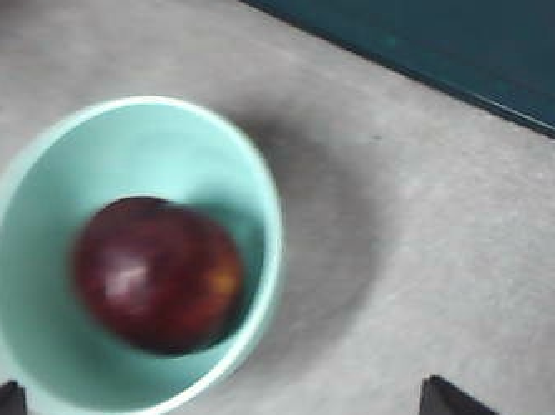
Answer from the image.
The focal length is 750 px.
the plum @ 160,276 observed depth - 25.9cm
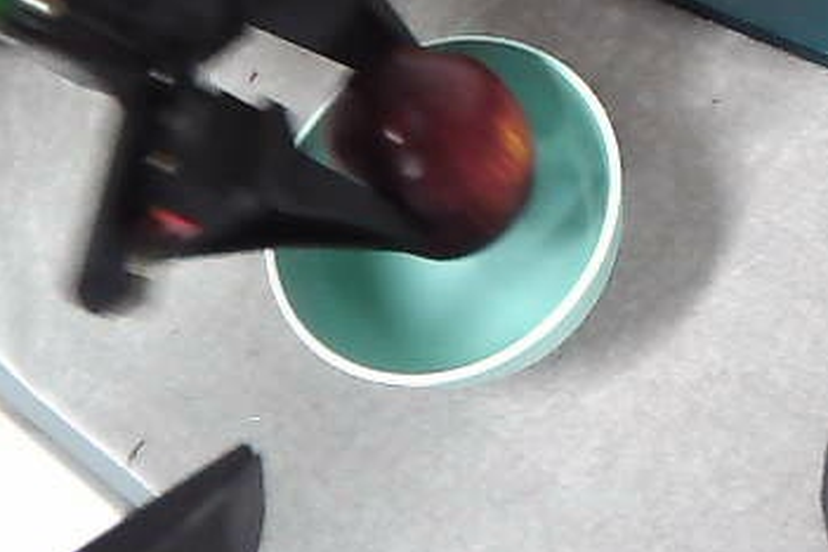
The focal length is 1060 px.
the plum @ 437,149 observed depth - 28.5cm
